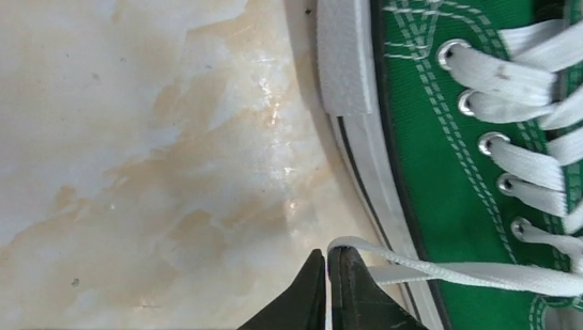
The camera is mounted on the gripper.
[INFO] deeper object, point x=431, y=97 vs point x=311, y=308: point x=431, y=97
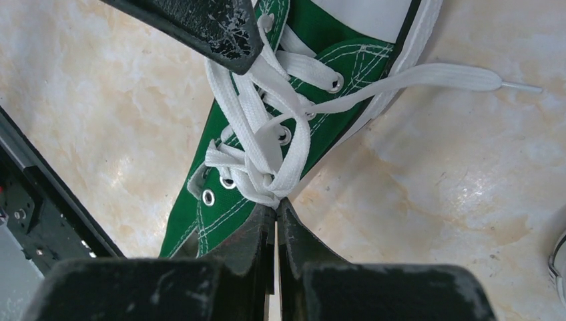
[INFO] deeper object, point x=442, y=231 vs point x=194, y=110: point x=194, y=110
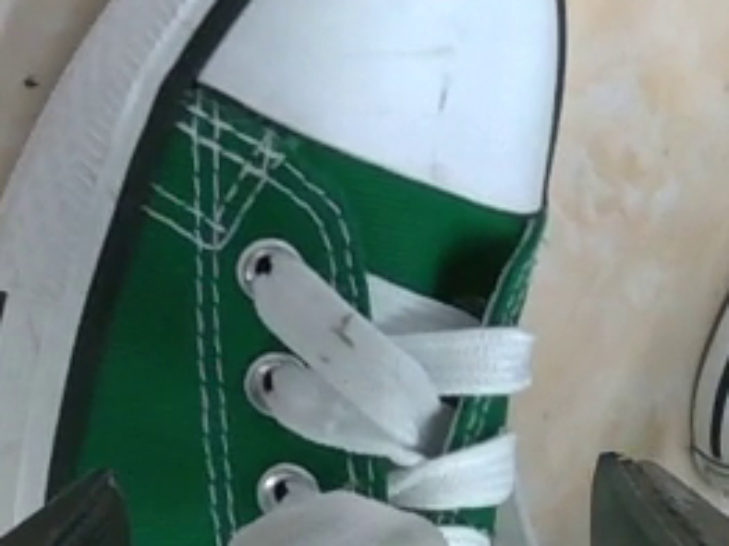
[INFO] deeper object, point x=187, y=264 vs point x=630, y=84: point x=630, y=84
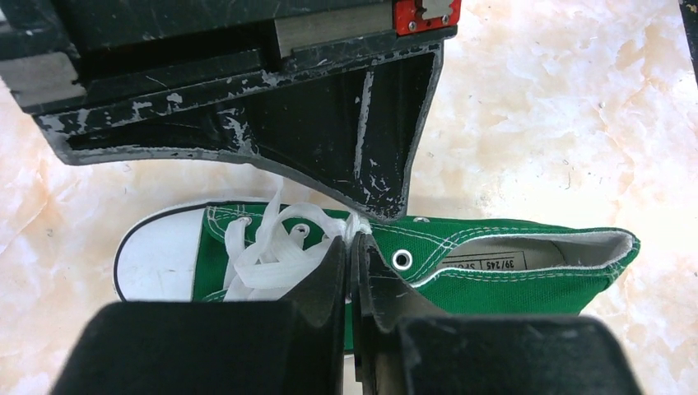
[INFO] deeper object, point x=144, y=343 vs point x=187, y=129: point x=187, y=129
